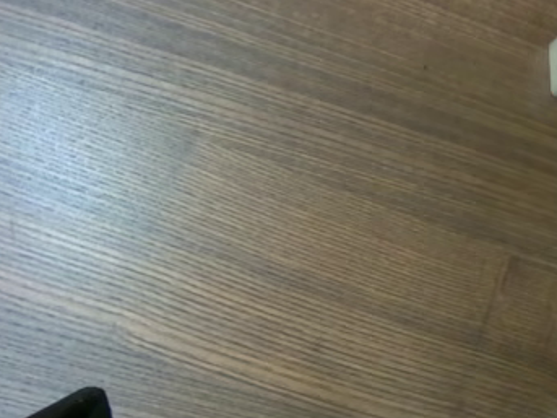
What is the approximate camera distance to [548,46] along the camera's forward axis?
264mm

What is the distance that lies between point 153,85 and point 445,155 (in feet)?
0.470

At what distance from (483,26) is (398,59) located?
0.050m

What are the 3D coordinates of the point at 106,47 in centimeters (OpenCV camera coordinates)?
(-7.7, -7.3, 26.2)

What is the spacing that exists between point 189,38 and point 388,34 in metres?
0.097

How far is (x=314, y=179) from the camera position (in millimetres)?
255

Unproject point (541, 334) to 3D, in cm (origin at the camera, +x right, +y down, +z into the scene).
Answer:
(13.3, 6.3, 24.6)

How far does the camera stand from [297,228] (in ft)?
0.827

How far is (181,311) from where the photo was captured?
0.247m

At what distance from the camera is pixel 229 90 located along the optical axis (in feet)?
0.853

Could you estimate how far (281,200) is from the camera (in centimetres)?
25.4

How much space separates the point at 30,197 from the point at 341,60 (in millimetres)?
155

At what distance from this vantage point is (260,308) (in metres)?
0.247

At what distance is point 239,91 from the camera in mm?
260

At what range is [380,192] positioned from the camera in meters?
0.254

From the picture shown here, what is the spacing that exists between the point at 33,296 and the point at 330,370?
0.438ft

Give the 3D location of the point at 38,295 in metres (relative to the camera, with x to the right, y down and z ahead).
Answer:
(-0.102, 0.038, 0.248)

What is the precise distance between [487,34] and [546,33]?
1.33 inches
